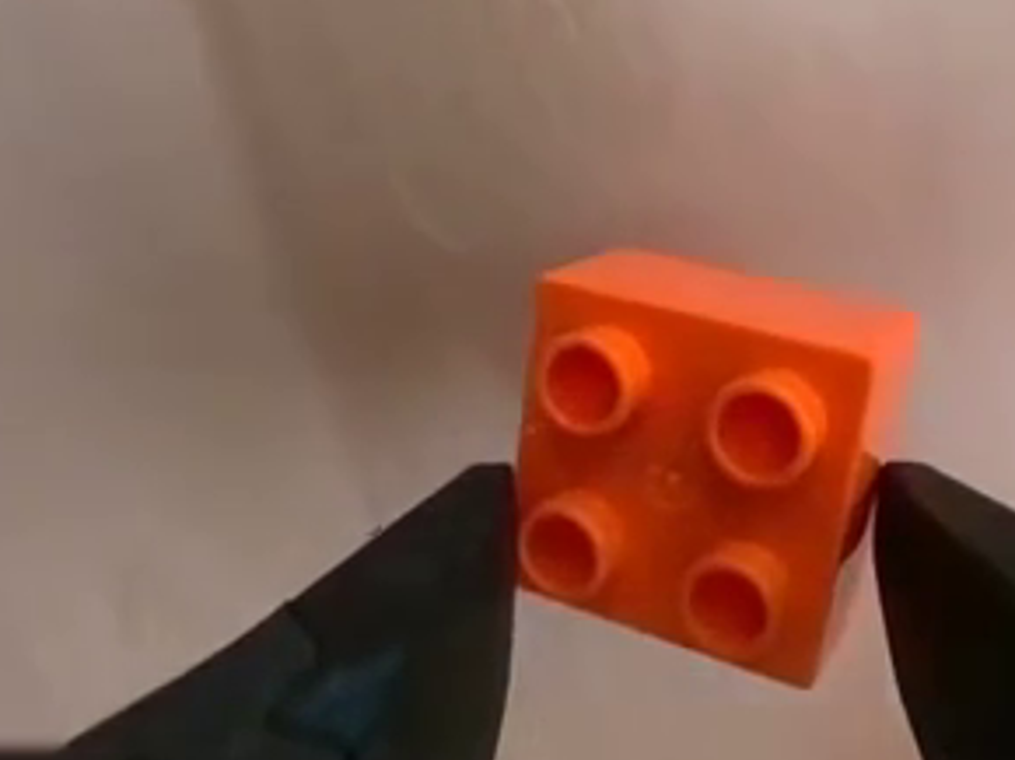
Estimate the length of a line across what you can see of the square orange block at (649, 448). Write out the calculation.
True size ≈ 3.1 cm
Opposite edges: (523, 417), (866, 503)
Size in the image = √((866 - 523)² + (503 - 417)²) = 354 px
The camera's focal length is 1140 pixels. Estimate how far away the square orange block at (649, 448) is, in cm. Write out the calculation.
Distance from the camera = focal length · true size / size in the image = 1140 · 3.1 / 354 = 10.0 cm
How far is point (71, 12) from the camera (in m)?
0.119
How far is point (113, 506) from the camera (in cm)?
13.8
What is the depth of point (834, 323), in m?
0.104
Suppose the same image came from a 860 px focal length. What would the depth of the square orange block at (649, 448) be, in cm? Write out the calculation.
Distance from the camera = focal length · true size / size in the image = 860 · 3.1 / 354 = 7.5 cm
